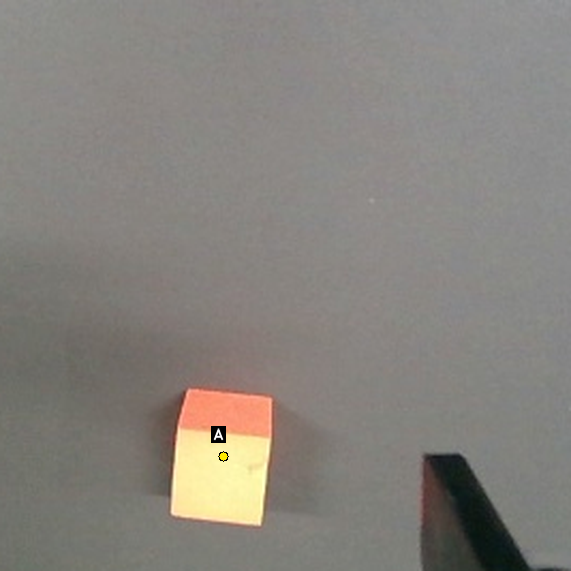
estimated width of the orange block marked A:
61 mm
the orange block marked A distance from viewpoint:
523 mm
